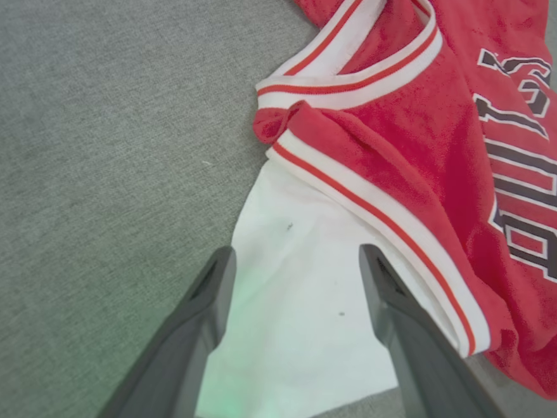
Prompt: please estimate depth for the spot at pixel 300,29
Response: Approx. 185 millimeters.

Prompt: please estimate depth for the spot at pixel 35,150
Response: Approx. 142 millimeters.

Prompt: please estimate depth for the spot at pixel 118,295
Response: Approx. 146 millimeters.

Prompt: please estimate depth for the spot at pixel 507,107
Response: Approx. 189 millimeters.

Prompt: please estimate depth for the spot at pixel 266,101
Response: Approx. 161 millimeters.

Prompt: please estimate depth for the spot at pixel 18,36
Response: Approx. 145 millimeters.

